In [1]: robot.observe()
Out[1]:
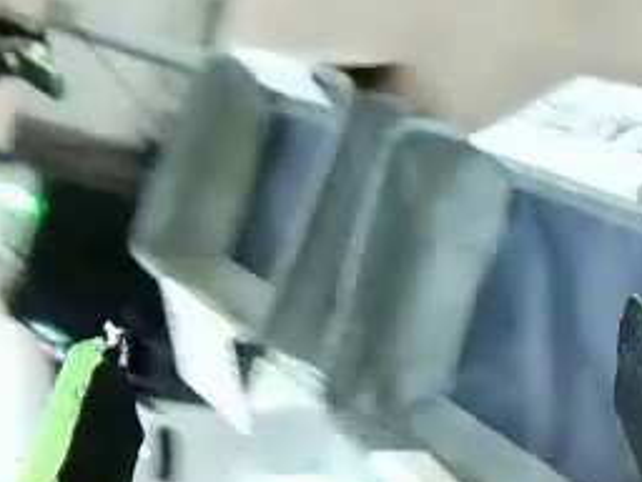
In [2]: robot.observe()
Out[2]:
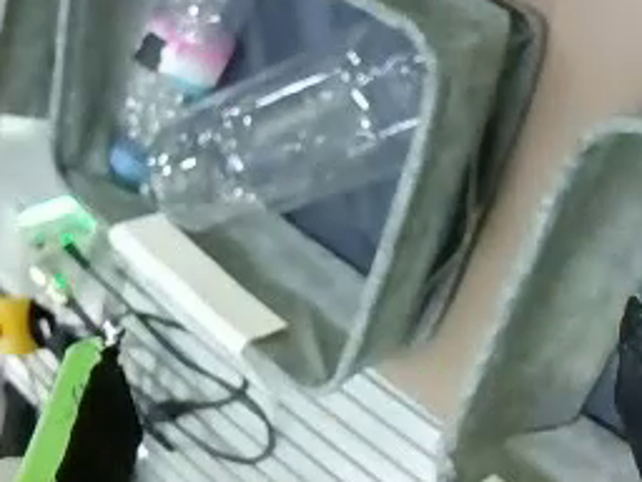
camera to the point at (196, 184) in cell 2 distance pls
58.5 centimetres.
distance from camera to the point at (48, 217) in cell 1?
226.4 centimetres.
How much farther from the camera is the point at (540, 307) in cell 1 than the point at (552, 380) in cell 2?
14.0 centimetres.
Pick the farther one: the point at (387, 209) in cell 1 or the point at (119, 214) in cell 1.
The point at (119, 214) in cell 1.
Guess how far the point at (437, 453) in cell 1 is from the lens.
62.4 centimetres.
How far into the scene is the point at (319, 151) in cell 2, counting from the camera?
53.1 centimetres.
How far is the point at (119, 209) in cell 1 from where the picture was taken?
228.5 centimetres.
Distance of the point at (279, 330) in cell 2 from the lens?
54.6 centimetres.
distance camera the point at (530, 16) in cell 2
43.5 centimetres.
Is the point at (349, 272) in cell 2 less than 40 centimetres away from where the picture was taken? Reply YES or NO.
NO.
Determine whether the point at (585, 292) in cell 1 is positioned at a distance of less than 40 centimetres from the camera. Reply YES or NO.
NO.
